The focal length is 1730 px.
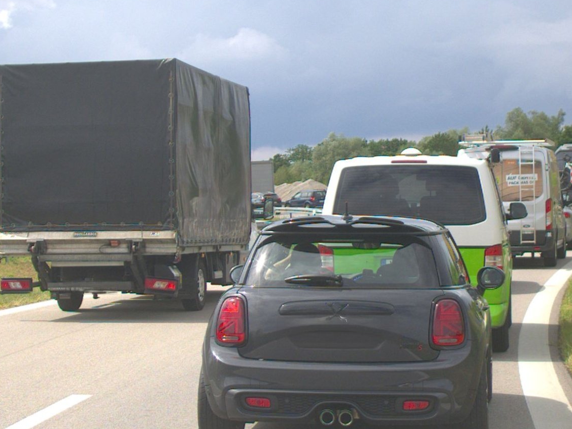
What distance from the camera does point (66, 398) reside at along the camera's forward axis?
43.6ft

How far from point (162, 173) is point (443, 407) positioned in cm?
1147

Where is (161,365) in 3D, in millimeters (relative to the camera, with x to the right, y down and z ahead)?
(-1142, 1380, 15843)

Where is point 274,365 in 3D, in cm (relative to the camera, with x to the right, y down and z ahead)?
(-7, 86, 993)

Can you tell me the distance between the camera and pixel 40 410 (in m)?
12.6

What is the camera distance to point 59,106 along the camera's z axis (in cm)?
2125

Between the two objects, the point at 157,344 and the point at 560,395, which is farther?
the point at 157,344

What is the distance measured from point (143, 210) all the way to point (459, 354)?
11.4 meters

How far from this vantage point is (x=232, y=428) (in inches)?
399

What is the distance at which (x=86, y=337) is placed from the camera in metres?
19.2

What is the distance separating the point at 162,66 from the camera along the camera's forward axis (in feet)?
68.9

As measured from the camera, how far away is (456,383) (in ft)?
32.1

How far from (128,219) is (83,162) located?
900 millimetres

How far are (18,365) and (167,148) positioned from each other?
552 centimetres

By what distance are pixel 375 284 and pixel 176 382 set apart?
9.48ft

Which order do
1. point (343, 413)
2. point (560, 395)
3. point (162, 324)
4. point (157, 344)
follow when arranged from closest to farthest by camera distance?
point (343, 413), point (560, 395), point (157, 344), point (162, 324)

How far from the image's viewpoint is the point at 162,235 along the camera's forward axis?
20884 millimetres

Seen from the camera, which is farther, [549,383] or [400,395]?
[549,383]

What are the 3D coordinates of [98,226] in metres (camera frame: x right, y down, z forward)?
(-2.29, 0.15, 21.09)

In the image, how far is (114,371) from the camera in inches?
606

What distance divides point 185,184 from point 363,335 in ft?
36.6

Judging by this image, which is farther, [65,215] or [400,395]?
[65,215]

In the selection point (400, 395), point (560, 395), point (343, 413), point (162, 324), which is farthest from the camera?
point (162, 324)
